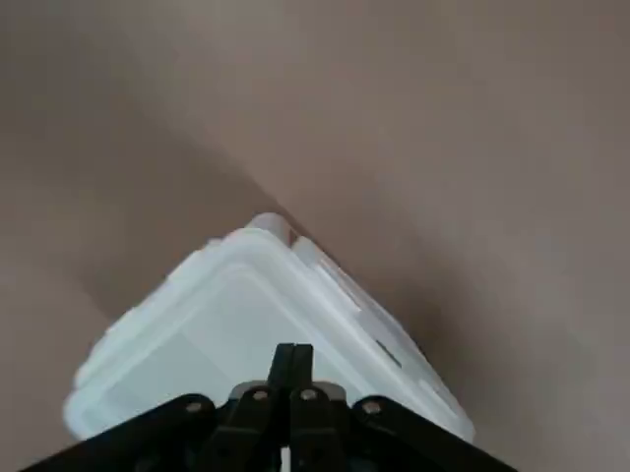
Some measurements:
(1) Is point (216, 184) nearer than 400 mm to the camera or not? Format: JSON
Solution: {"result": true}
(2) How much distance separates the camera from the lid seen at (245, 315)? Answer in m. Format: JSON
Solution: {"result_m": 0.191}
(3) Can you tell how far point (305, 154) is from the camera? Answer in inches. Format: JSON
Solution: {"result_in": 11.6}
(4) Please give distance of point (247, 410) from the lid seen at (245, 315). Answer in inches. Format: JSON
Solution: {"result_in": 3.6}
